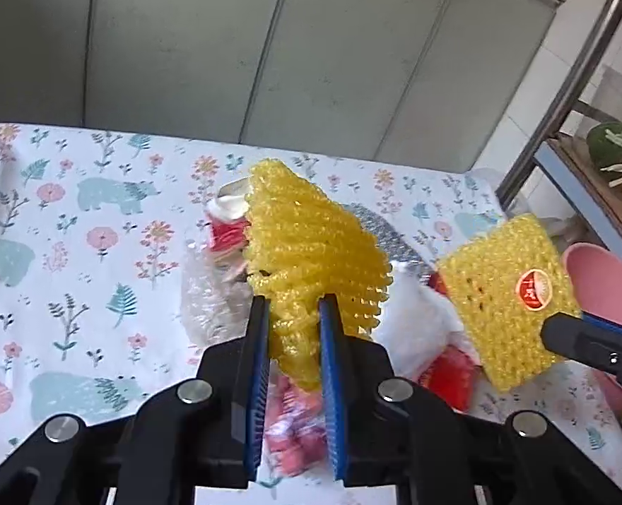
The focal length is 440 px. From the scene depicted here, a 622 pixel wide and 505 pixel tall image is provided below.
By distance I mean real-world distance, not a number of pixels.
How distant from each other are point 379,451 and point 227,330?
0.176m

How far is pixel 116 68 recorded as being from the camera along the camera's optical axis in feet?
2.714

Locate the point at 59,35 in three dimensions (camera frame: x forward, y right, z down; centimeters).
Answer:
(72.4, -53.1, -44.3)

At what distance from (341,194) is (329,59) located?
686 mm

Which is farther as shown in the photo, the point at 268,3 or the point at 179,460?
the point at 268,3

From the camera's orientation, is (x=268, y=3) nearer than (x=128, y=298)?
No

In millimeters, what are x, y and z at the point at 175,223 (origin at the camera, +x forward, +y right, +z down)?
(312, -100, -20)

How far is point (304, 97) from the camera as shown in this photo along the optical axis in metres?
1.021

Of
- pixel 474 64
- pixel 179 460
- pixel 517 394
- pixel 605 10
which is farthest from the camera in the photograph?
pixel 474 64

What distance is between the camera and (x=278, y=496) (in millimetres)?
208

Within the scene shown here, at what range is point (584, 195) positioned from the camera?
57.9 centimetres

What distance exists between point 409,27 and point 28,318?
100.2 centimetres

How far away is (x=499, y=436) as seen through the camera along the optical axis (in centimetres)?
7.3

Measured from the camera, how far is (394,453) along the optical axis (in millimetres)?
72

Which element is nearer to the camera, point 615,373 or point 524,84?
point 615,373

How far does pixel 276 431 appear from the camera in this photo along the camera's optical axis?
0.210 metres

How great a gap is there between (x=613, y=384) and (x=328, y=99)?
2.981ft

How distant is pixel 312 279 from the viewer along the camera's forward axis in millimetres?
123

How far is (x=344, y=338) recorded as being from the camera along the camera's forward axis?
102 millimetres

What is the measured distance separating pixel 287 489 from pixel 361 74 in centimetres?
98.5

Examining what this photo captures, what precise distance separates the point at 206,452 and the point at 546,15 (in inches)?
51.89

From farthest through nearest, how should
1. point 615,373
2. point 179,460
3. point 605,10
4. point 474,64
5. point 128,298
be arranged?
point 474,64 > point 605,10 > point 128,298 > point 615,373 > point 179,460

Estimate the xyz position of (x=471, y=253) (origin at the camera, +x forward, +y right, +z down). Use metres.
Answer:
(0.196, 0.075, 0.002)
